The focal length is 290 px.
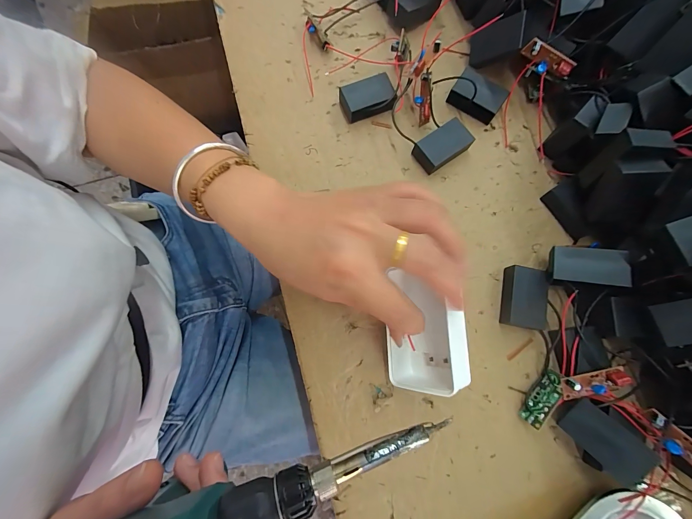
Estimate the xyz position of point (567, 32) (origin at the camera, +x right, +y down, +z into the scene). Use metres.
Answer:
(0.186, -0.191, 0.247)

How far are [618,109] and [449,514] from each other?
12.70 inches

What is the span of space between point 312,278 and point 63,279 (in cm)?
14.3

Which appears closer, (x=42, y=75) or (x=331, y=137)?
(x=42, y=75)

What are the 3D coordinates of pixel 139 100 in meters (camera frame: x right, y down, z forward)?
(-0.156, -0.120, 0.222)

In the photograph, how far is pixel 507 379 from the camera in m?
0.236

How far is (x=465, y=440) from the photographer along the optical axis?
22.6 centimetres

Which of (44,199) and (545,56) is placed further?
(545,56)

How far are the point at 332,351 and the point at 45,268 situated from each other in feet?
0.611

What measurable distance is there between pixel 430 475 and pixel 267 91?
36.1cm

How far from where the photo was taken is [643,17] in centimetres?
22.8

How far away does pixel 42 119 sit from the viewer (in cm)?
19.5

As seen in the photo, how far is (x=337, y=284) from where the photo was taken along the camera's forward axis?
157 millimetres

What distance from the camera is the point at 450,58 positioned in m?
0.305

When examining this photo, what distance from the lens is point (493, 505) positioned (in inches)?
8.51

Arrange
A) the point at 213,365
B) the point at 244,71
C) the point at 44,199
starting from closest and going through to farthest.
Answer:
1. the point at 44,199
2. the point at 244,71
3. the point at 213,365

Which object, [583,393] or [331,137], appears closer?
[583,393]

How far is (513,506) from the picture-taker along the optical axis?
216 millimetres

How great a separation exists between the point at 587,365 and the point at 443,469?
5.25 inches

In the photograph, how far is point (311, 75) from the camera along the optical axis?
0.966 ft

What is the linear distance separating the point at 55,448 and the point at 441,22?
18.16 inches

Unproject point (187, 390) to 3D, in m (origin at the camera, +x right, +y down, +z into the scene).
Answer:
(-0.176, 0.146, 0.328)

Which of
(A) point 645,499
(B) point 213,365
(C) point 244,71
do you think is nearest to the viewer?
(A) point 645,499
